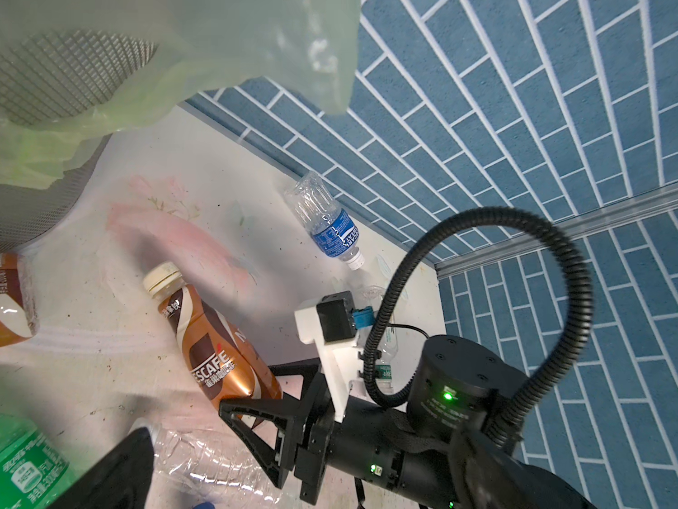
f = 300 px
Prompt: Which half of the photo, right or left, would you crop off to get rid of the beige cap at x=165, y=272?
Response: Left.

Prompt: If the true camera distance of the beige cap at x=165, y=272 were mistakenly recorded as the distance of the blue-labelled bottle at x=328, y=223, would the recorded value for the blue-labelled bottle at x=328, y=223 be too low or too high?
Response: Too low.

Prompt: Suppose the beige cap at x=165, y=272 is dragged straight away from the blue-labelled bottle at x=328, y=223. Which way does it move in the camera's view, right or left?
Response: Left.

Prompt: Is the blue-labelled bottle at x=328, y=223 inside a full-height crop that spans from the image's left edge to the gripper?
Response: No.

